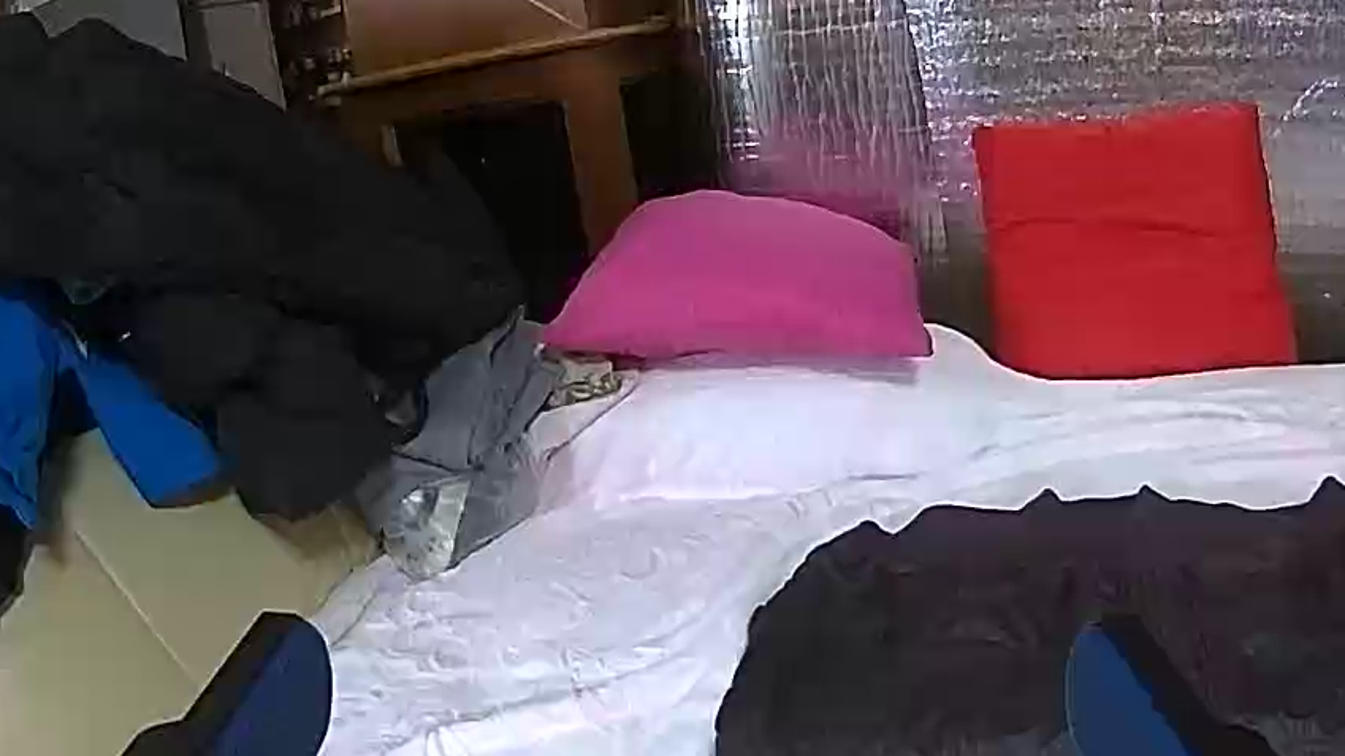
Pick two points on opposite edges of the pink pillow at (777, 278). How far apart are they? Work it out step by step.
Physical size: about 35.9 cm
Edges: (582, 277), (918, 280)
Apparent size = sqrt((918 - 582)^2 + (280 - 277)^2) = 336 px
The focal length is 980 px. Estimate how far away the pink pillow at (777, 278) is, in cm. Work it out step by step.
Depth = focal length * physical size / apparent size = 980 * 35.9 / 336 = 104.7 cm
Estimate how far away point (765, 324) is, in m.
0.967
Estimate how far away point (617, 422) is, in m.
1.002
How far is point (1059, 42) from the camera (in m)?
1.188
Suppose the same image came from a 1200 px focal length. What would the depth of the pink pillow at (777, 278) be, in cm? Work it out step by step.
Depth = focal length * physical size / apparent size = 1200 * 35.9 / 336 = 128.2 cm
